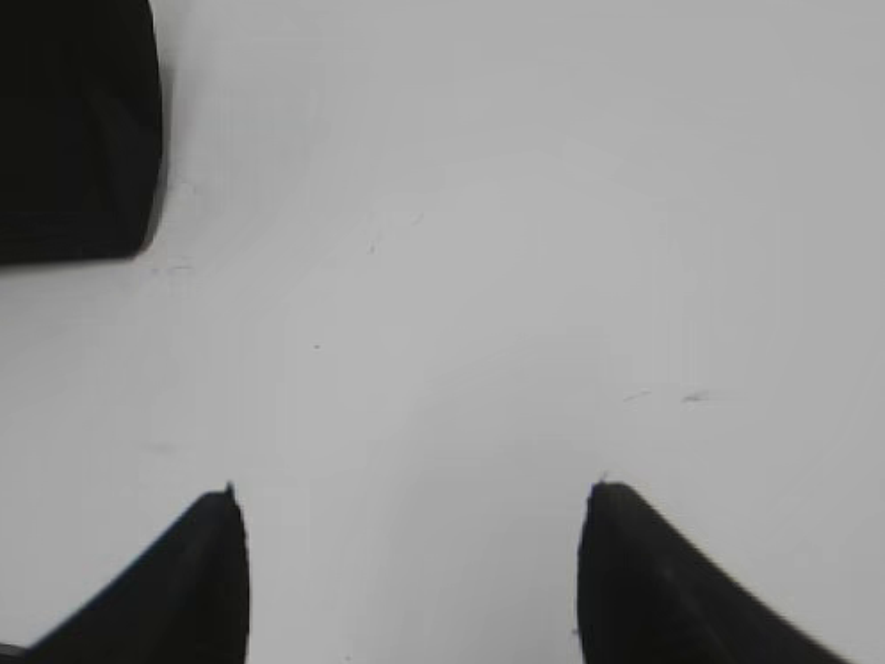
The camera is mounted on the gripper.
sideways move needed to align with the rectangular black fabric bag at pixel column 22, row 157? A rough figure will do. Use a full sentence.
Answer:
To line the gripper up with the rectangular black fabric bag at pixel column 22, row 157, it needs to move 0.16 m to the left.
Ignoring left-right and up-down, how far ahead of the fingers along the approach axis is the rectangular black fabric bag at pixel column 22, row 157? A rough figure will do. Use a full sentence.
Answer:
The rectangular black fabric bag at pixel column 22, row 157 lies ahead of the gripper tips, along the gripper axis, by 0.27 m.
